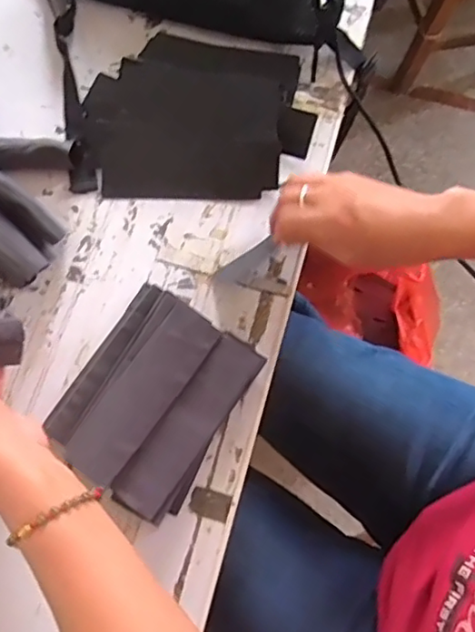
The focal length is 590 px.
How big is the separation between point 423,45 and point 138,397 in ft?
4.102

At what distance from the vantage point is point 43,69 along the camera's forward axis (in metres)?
0.577

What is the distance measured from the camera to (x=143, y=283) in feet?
1.738

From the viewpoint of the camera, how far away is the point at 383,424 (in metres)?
0.548

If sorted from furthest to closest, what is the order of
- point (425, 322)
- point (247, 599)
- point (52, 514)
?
1. point (425, 322)
2. point (247, 599)
3. point (52, 514)

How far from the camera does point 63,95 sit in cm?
56.6

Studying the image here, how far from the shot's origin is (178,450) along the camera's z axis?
474mm

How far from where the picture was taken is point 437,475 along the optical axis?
0.538 m

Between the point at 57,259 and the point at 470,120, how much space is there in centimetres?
128.7

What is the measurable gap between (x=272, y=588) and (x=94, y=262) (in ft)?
1.058

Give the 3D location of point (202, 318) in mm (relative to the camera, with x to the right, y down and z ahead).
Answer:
(-29, 1, 493)

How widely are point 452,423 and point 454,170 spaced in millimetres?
1088

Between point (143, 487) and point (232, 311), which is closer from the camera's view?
point (143, 487)

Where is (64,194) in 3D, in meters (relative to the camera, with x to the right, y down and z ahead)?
(-0.164, -0.116, 0.545)

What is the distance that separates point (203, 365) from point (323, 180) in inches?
7.02

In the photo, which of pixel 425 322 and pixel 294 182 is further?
pixel 425 322

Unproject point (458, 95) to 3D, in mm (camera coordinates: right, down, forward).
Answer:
(558, -562, 1484)

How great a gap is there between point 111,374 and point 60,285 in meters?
0.101

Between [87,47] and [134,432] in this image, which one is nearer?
[134,432]

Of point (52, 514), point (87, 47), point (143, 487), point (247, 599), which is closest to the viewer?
point (52, 514)

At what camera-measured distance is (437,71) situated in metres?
1.448

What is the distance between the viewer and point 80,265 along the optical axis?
530mm

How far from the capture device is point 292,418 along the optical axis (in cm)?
57.8
